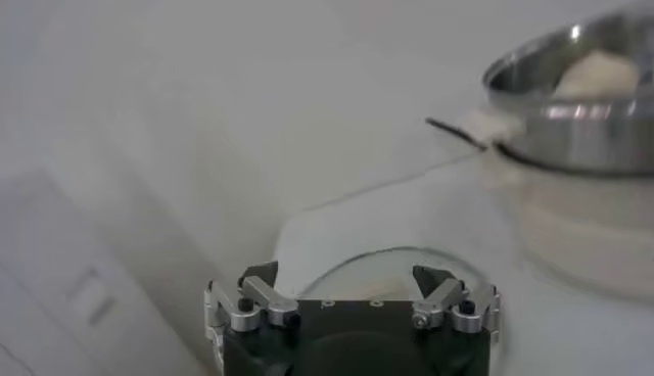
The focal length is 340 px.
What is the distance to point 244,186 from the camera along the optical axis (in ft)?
2.396

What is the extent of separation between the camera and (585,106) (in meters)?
0.277

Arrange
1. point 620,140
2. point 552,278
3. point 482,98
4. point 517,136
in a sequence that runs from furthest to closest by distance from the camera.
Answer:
point 482,98 → point 552,278 → point 517,136 → point 620,140

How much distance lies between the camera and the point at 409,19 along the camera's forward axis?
587mm

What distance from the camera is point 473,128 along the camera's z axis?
36.7 centimetres

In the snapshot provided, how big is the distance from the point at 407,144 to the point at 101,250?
0.619 metres

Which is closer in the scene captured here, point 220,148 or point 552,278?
point 552,278

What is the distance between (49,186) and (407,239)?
61.8 cm

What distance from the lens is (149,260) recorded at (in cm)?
81.6

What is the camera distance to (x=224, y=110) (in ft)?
2.167

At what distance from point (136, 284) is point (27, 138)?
377mm

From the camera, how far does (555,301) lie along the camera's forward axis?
373 mm

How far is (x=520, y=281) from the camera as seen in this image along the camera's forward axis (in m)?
0.410

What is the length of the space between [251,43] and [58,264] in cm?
49.5

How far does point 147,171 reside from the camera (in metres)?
0.715

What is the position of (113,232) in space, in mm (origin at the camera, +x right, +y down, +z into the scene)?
(-503, 100, 781)

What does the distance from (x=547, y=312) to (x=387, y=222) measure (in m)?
0.285

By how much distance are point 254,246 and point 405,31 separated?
558mm

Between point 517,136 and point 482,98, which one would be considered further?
point 482,98

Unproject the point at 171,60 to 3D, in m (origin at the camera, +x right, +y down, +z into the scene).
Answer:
(-0.293, -0.239, 0.620)

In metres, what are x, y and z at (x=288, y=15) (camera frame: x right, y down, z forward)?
(-0.070, -0.303, 0.585)

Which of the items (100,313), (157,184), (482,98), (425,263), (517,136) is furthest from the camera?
(157,184)

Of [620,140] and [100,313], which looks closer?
[620,140]
